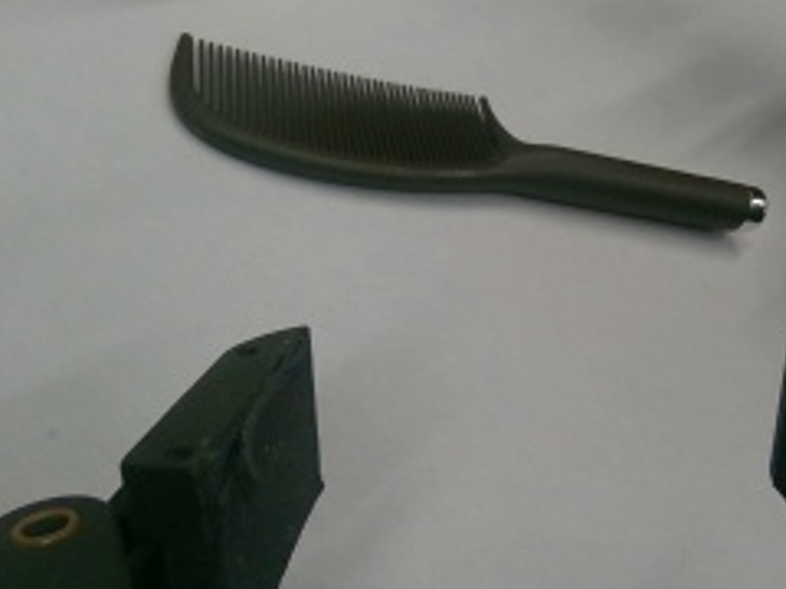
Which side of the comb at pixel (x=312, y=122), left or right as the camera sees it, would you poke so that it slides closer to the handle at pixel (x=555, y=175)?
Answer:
Left
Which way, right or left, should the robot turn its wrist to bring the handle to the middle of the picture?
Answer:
Right
